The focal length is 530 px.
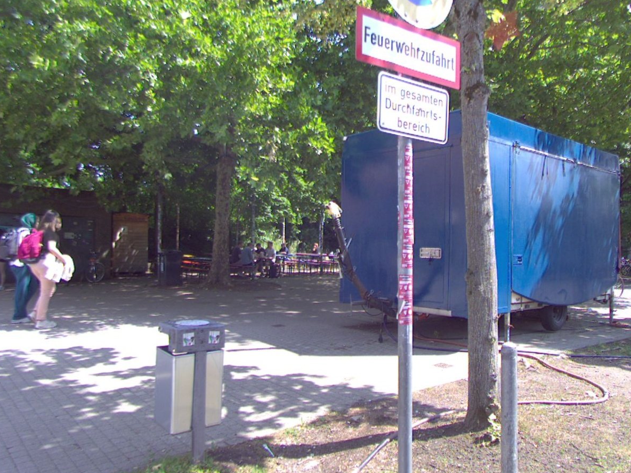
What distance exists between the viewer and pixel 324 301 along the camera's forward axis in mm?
12072

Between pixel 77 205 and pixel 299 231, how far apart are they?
1459 cm

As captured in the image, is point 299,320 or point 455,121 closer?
point 455,121

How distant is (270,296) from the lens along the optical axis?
13.0 metres

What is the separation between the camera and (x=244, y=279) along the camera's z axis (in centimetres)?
1871

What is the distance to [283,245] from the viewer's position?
26.1m

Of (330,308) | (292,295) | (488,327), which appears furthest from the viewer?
(292,295)

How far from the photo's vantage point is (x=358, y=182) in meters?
8.18

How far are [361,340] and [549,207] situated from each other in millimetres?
3399

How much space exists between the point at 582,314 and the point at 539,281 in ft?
13.1

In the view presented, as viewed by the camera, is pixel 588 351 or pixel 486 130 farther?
pixel 588 351

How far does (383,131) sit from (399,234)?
5.04 m

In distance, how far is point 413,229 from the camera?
288 inches

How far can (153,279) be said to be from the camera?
19.3m

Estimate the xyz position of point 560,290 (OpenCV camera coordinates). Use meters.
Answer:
(3.76, 0.78, 7.92)

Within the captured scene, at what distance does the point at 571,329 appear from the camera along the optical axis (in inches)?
334

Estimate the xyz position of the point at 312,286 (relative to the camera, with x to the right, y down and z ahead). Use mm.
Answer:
(-93, 1500, 16365)

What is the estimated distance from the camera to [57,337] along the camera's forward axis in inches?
279

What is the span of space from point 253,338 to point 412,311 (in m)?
2.30

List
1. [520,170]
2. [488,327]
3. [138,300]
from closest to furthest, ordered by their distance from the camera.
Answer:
[520,170], [488,327], [138,300]

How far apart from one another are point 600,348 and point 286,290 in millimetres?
9221

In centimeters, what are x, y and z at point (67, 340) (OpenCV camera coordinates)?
(-321, 130, 696)

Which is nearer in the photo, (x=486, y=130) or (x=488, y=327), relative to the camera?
(x=486, y=130)
